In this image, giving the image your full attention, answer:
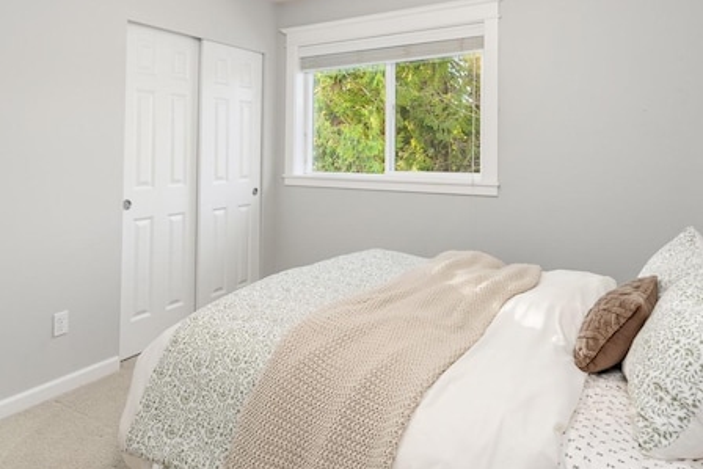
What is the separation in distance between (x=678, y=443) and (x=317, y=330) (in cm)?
98

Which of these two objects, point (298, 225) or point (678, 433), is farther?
point (298, 225)

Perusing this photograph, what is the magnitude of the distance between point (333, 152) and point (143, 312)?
1756 mm

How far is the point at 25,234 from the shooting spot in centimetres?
267

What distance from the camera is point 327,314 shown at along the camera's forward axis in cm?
184

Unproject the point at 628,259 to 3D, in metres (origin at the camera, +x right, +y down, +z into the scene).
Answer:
(1.54, 0.14, 3.05)

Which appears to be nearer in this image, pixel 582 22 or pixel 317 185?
pixel 582 22

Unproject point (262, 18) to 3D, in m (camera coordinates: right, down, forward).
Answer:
(-0.66, -1.61, 4.03)

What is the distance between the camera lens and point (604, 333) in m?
1.61

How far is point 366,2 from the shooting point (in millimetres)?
3744

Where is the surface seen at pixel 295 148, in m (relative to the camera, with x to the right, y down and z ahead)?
(-0.43, -0.66, 4.18)

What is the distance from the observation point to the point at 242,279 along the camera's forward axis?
4120 mm

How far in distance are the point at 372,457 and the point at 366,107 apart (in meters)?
3.01

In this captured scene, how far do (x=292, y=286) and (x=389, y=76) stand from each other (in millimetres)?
2104

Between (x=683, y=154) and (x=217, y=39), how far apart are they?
9.51ft

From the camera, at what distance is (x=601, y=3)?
2997mm

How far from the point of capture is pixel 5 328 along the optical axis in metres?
2.63

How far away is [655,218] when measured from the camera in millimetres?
2958

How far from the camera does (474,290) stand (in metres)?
2.17

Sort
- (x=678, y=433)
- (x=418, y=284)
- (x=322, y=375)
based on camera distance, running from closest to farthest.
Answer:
(x=678, y=433), (x=322, y=375), (x=418, y=284)

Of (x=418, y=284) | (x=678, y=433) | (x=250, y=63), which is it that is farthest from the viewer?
(x=250, y=63)

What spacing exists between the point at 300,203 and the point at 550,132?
186cm

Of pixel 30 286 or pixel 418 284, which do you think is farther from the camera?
pixel 30 286
